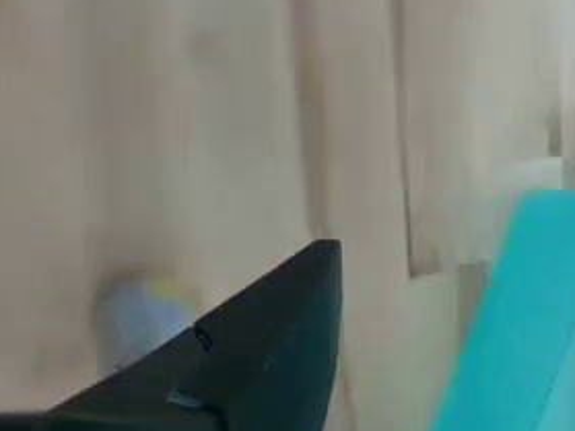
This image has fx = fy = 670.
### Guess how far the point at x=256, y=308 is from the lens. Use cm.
8.3 cm

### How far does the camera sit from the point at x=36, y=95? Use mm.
240 mm

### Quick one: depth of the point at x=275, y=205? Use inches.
10.8 in

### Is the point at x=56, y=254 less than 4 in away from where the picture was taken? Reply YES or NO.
NO

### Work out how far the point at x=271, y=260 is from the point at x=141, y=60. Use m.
0.091 m

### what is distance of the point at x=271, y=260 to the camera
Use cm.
27.9 cm

